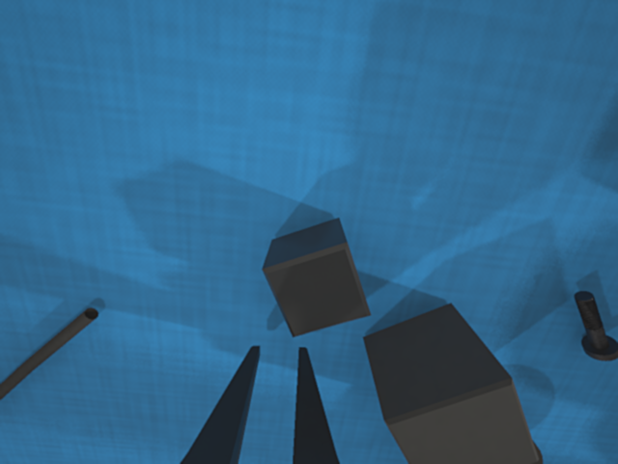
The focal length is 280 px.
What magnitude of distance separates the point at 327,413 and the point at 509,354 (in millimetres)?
91

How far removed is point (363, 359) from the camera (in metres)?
0.130

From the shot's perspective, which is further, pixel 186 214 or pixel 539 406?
pixel 539 406

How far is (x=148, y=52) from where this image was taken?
0.290ft

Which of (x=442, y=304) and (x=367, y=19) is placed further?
(x=442, y=304)

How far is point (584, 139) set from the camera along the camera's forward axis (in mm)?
97

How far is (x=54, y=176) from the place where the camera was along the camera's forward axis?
0.102 metres

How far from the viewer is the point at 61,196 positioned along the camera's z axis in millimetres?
104

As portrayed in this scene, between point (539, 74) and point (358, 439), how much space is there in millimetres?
177

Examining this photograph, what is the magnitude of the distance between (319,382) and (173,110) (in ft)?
0.426

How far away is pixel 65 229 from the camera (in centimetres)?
10.9

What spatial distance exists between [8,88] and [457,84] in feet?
0.480

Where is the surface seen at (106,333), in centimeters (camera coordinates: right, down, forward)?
(-9.0, 4.5, 12.6)

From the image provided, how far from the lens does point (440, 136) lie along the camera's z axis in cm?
9.7

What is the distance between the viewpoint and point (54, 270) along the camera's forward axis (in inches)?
4.52

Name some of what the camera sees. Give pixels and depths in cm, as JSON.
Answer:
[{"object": "bolt", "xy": [595, 330], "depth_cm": 11.4}, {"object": "block", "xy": [447, 393], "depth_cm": 8.7}, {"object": "cube", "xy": [315, 278], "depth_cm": 8.5}]

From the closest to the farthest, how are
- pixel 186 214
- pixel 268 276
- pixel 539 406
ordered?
pixel 268 276, pixel 186 214, pixel 539 406

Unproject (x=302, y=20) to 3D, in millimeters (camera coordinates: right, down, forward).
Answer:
(-2, -64, 85)
